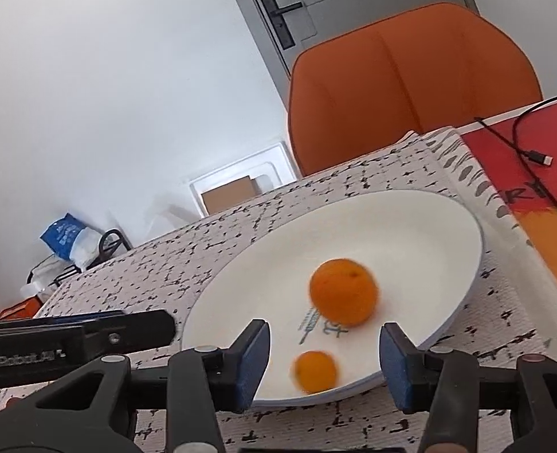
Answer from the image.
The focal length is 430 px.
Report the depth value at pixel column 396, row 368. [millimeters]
About 100 millimeters.
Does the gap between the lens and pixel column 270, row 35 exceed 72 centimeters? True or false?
true
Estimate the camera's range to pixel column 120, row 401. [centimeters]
About 7.6 centimeters from the camera.
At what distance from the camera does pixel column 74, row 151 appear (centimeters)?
Roughly 194.5 centimeters from the viewpoint.
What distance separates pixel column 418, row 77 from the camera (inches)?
The depth is 30.1 inches.
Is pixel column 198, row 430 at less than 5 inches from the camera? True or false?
true
